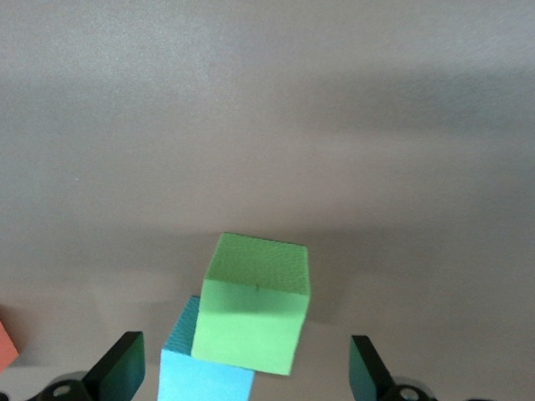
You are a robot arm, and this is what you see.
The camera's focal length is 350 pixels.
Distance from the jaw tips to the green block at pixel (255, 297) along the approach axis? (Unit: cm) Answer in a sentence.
The approach-axis offset between the TCP and the green block at pixel (255, 297) is 3.2 cm.
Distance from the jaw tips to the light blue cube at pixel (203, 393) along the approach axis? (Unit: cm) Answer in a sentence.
The approach-axis offset between the TCP and the light blue cube at pixel (203, 393) is 5.7 cm.
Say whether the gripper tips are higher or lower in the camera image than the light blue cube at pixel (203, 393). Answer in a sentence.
The gripper tips are higher in the camera image.
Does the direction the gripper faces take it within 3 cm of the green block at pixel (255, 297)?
yep
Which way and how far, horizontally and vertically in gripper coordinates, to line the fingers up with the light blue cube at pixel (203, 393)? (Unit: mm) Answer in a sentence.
In gripper coordinates, pointing the fingers straight at the light blue cube at pixel (203, 393) calls for a shift of 32 mm to the left and 55 mm down.
